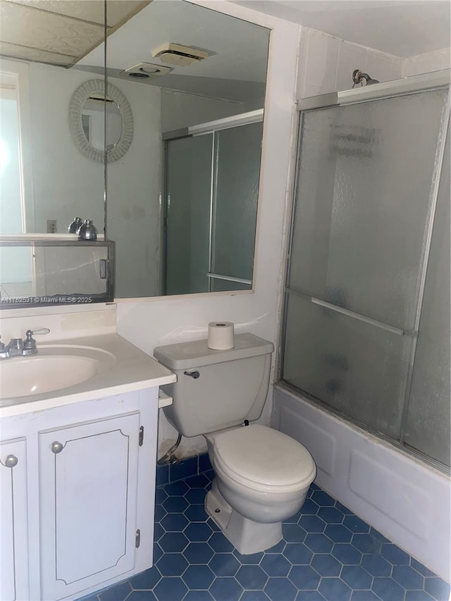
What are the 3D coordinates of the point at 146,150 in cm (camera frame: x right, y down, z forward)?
(-34, -65, 202)

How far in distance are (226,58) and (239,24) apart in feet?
0.48

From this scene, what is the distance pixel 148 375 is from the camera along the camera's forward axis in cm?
146

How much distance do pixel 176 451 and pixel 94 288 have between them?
89 cm

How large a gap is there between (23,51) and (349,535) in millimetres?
2228

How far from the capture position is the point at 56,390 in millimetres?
1312

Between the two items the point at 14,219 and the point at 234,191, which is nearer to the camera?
the point at 14,219

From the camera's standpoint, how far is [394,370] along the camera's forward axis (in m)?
1.83

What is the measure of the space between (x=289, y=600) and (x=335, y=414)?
77cm

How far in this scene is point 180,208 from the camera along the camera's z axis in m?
2.14

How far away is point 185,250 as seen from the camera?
2.17 meters

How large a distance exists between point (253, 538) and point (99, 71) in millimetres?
1916

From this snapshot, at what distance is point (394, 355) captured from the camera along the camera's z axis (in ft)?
6.00

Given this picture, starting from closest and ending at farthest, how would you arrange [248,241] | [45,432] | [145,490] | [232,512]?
[45,432], [145,490], [232,512], [248,241]

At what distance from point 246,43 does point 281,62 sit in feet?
0.62

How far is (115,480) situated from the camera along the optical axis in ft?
4.87

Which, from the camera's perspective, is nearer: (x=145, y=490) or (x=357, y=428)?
(x=145, y=490)

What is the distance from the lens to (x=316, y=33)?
215 cm

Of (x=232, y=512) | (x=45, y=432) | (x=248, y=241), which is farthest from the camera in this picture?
(x=248, y=241)

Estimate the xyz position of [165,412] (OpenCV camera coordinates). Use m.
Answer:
(-0.26, 0.48, 1.98)

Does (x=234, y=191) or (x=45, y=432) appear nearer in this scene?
(x=45, y=432)

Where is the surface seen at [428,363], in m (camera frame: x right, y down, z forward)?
(0.75, 0.23, 1.71)

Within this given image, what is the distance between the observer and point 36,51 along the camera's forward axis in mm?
1659
